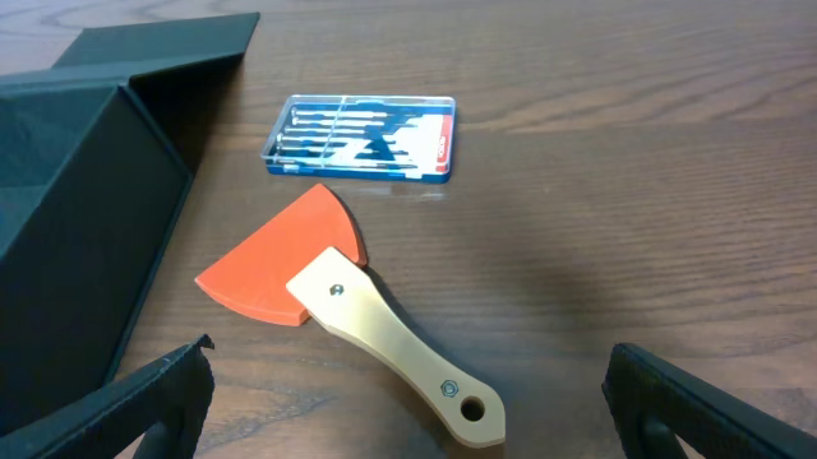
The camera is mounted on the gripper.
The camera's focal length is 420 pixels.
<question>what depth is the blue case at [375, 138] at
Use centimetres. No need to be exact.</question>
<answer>~29 centimetres</answer>
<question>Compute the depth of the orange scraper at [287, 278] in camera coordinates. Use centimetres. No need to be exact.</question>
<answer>~23 centimetres</answer>
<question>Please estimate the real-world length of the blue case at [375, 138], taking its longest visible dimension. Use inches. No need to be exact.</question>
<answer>~5 inches</answer>
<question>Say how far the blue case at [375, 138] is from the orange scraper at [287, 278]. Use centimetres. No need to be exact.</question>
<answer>~12 centimetres</answer>
